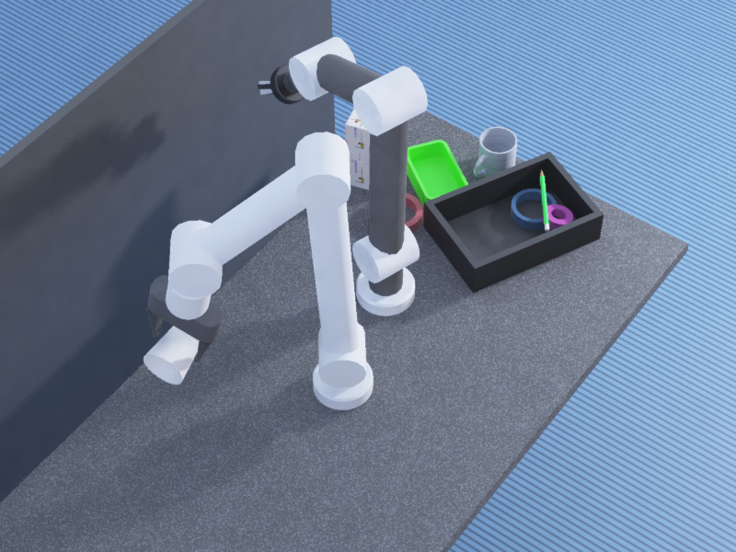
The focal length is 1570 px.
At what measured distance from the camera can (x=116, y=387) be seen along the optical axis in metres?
3.424

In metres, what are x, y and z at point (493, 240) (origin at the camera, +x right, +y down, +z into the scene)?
(0.256, -0.072, 3.191)

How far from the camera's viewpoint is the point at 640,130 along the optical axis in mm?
4448

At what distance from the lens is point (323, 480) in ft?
9.280

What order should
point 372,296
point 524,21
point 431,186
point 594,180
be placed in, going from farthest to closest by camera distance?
point 524,21, point 594,180, point 431,186, point 372,296

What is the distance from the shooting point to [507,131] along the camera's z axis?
10.784 ft

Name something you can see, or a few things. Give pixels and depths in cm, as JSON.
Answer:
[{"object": "cup", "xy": [172, 356], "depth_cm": 280.7}, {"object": "pen", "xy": [544, 201], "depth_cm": 316.7}]

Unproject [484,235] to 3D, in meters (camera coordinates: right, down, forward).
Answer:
(0.238, -0.082, 3.199)

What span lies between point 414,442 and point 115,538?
56.6 centimetres

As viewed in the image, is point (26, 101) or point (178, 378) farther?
point (26, 101)

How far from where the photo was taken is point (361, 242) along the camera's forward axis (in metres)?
2.970

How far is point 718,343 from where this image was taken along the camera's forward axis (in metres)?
3.961

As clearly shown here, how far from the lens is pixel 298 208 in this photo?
2507 mm

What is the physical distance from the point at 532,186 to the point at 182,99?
0.751 meters

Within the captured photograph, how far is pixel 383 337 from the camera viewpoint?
3037 millimetres

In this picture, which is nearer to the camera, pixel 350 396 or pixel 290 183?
pixel 290 183

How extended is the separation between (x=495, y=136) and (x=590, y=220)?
1.017ft

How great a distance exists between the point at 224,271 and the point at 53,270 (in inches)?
25.32
